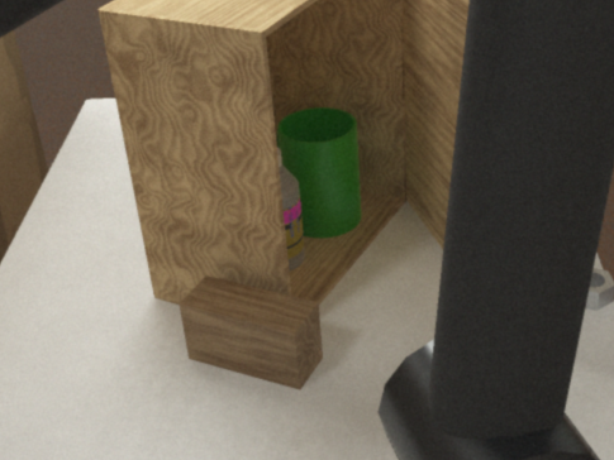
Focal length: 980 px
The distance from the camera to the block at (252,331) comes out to 33.3 inches.
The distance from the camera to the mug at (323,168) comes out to 39.5 inches.
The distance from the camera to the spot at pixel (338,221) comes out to 41.1 inches.
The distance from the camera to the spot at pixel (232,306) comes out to 34.0 inches.
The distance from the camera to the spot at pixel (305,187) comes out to 40.1 inches.
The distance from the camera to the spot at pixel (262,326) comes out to 33.0 inches.
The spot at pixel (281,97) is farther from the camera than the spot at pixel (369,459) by 13.1 inches.
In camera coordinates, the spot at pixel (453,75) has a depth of 35.0 inches.
